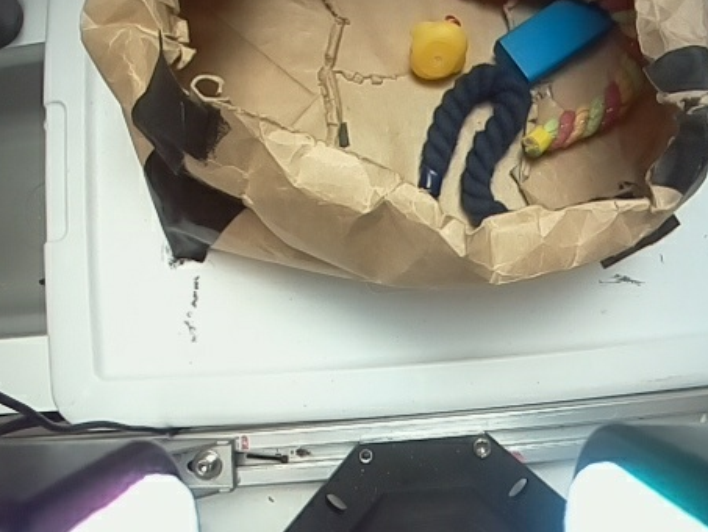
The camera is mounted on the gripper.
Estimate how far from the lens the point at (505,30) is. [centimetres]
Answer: 29.1 cm
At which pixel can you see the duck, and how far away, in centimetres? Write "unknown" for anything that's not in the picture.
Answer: (436,49), 27.5 cm
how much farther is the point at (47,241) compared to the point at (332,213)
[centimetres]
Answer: 11.4 cm
